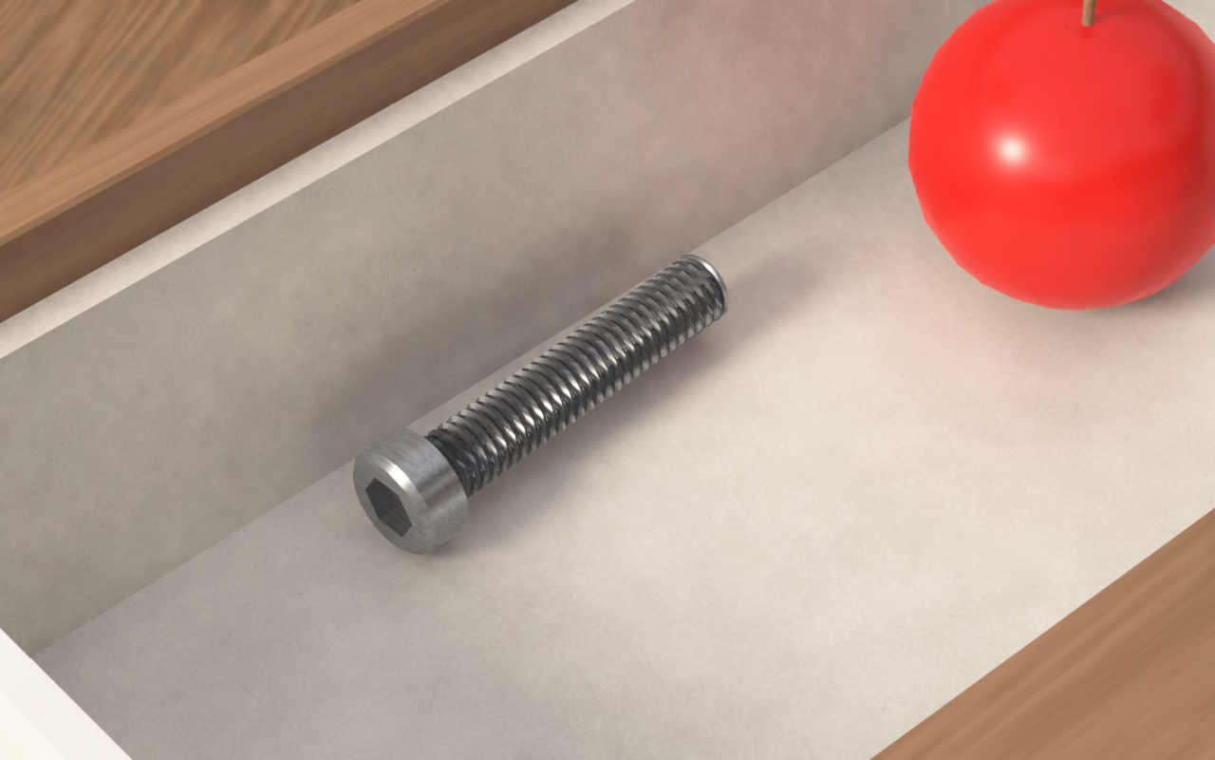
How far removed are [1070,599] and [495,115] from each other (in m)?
0.152

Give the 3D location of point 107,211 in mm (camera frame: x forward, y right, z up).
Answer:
(639, -94, 32)

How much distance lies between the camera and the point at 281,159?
0.665m

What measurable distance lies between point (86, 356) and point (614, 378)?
12.2cm

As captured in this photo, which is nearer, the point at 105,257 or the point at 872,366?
the point at 105,257

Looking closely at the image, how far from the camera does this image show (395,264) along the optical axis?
0.693m

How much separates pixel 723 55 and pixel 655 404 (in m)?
0.076

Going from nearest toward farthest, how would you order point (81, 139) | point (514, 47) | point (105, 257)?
1. point (105, 257)
2. point (514, 47)
3. point (81, 139)

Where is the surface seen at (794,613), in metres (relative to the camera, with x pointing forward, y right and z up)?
(0.684, 0.038, -0.047)

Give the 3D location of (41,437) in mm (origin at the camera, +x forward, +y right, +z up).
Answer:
(648, -108, -11)

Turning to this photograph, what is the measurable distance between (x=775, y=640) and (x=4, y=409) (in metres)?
0.159

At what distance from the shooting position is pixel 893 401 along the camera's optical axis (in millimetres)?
726

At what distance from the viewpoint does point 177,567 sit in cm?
69.7

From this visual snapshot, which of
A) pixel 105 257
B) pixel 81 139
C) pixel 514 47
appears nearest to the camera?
pixel 105 257

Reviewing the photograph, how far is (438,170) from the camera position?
2.251 ft

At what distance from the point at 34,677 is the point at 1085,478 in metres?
0.240

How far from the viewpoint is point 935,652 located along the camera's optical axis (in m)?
0.675

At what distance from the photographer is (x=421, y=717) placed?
0.667 metres

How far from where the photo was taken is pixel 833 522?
70.1 cm

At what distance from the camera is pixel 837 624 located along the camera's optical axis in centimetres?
68.1

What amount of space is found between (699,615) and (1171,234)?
0.128 metres

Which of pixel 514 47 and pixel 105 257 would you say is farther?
pixel 514 47
